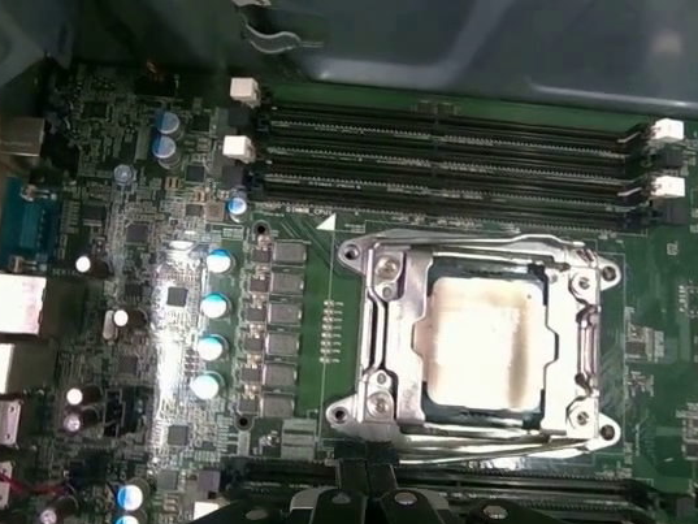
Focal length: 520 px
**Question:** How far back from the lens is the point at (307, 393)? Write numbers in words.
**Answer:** Eighteen centimetres.

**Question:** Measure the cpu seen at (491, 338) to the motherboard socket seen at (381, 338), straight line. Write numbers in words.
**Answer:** Four centimetres.

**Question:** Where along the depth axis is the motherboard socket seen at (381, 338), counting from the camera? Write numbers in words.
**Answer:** Eighteen centimetres.

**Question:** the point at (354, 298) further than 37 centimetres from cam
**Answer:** No.

